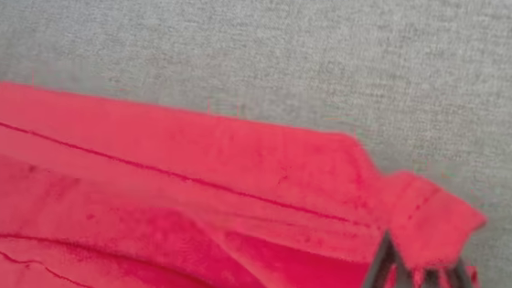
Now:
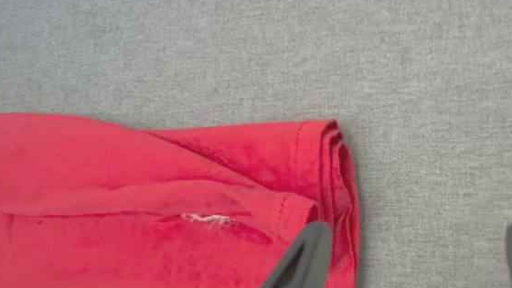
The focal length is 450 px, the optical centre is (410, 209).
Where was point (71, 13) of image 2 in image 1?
[135, 20]
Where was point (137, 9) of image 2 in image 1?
[217, 39]
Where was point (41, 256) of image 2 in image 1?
out of view
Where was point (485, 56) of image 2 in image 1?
out of view
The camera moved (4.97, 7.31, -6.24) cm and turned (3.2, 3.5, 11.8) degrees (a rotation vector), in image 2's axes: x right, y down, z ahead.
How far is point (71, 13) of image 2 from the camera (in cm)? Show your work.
Same point in image 1: (135, 20)
Lens distortion: too large to triangulate
Depth by eye: about 27.4 cm
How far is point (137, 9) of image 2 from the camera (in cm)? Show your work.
Same point in image 1: (217, 39)
Lens distortion: too large to triangulate
Depth by eye: about 25.9 cm
